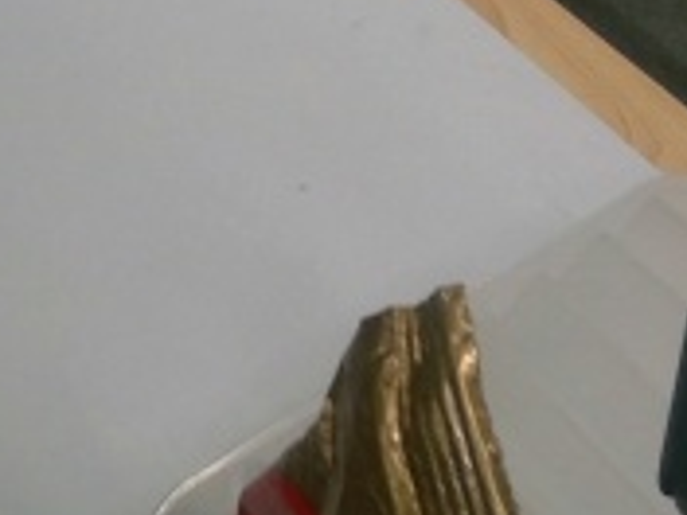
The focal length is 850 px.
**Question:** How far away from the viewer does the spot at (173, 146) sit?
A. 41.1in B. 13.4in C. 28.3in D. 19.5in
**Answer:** B

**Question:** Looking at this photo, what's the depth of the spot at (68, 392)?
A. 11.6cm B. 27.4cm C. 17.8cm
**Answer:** B

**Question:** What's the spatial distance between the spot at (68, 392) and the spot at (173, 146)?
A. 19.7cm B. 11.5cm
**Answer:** B

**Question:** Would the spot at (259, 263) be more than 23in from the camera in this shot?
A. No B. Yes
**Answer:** A

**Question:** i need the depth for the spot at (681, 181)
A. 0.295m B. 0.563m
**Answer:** A

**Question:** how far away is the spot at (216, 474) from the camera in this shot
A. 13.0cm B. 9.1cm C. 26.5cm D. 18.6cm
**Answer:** C

